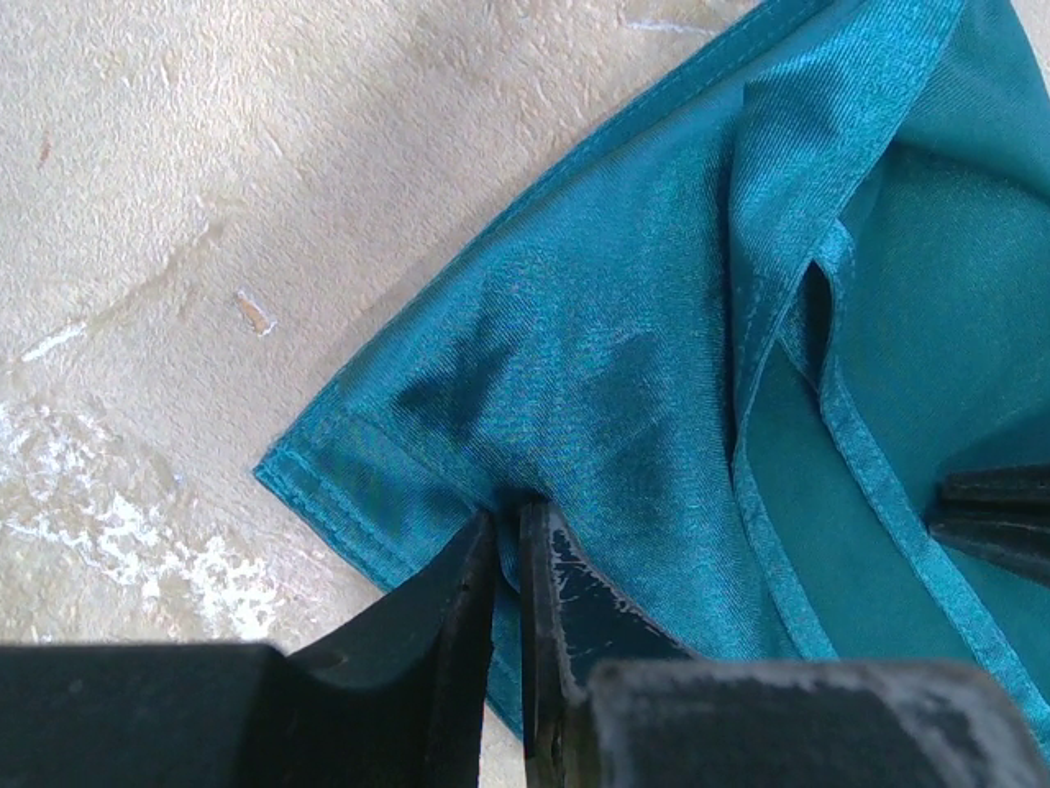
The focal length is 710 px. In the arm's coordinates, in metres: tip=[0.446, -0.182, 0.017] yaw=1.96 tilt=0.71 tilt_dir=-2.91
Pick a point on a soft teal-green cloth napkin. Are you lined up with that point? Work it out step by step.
Soft teal-green cloth napkin: pixel (773, 319)
Going straight down, the gripper lands at: (517, 517)
Offset right in the picture ~ 0.050 m
Offset up in the picture ~ 0.042 m
Picture right, in the arm's axes = (cos(yaw), sin(yaw)) = (cos(1.96), sin(1.96)) = (-0.379, 0.925)
Picture up, in the arm's axes = (-sin(yaw), cos(yaw)) = (-0.925, -0.379)
Move = offset right * picture right + offset up * picture up = 0.050 * (-0.379, 0.925) + 0.042 * (-0.925, -0.379) = (-0.058, 0.030) m
Target = tip + move = (0.446, -0.182) + (-0.058, 0.030) = (0.388, -0.152) m
Distance to move = sqrt((-0.058)**2 + 0.030**2) = 0.065 m
Lined up (within 0.02 m)? 0.065 >= 0.02, so no
